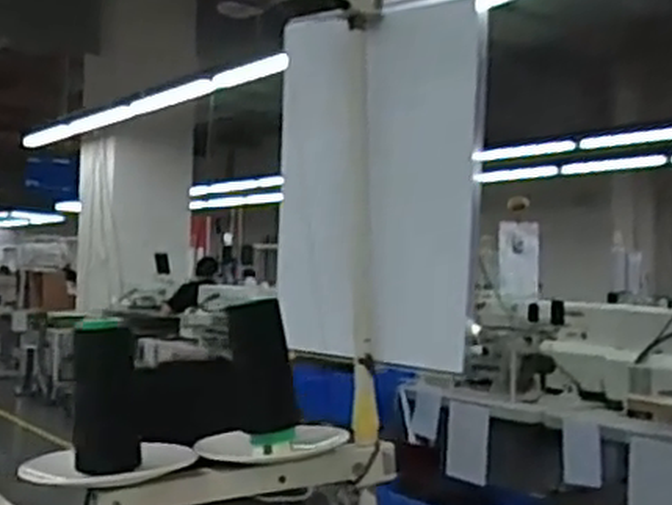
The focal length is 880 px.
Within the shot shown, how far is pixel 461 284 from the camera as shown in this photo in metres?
0.717

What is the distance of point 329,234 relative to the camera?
818mm

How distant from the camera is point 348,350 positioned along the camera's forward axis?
30.86 inches

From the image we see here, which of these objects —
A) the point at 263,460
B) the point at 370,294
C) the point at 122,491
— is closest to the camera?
the point at 122,491

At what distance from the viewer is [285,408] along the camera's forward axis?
2.349ft

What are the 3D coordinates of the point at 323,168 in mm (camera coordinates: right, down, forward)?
(-12, -79, 831)

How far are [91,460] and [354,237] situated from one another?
1.004ft

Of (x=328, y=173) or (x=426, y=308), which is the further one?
(x=328, y=173)

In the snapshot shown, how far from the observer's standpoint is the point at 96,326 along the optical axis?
62.0 centimetres

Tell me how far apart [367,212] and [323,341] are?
0.127 m

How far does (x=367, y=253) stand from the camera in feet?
2.559

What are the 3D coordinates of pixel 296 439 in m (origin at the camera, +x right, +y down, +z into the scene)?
(-0.032, 0.151, 0.707)

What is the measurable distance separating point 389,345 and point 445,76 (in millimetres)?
232

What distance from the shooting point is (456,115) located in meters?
0.736

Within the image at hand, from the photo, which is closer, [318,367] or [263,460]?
[263,460]

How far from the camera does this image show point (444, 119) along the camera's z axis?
743 mm

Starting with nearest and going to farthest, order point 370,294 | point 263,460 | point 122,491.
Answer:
point 122,491
point 263,460
point 370,294

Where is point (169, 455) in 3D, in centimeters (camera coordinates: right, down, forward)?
(-12.2, 14.9, 63.9)

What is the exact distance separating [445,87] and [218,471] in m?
0.364

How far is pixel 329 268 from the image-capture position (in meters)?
0.815

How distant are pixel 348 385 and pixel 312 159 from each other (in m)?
0.217

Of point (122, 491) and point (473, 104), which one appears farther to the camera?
point (473, 104)

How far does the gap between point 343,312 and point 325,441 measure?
5.16 inches
